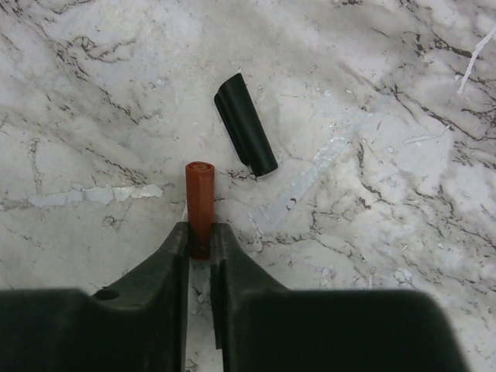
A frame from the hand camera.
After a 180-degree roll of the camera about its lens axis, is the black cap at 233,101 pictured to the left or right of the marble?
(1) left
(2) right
(1)
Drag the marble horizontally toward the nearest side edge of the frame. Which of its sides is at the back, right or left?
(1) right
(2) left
(1)
